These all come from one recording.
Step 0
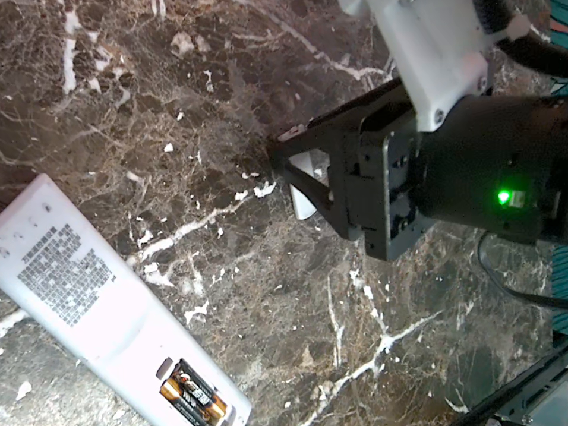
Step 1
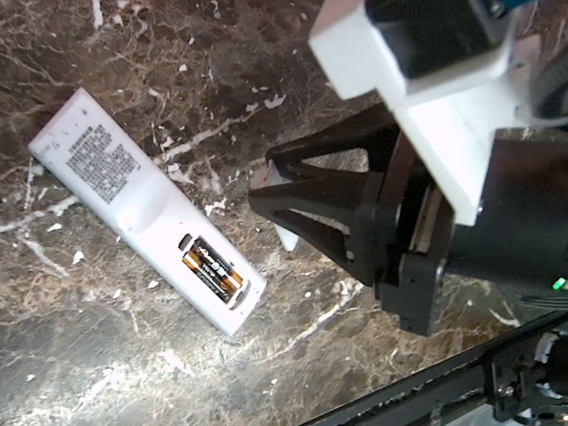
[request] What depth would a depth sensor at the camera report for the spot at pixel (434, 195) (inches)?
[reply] I'd say 7.2 inches.
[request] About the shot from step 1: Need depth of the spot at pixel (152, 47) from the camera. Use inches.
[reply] Roughly 10.8 inches from the viewpoint.
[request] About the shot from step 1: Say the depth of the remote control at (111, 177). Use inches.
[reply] Estimated at 9.2 inches.
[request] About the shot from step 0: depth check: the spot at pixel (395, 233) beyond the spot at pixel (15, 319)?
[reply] Yes.
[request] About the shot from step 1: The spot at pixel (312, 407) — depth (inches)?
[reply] It's about 13.6 inches away.
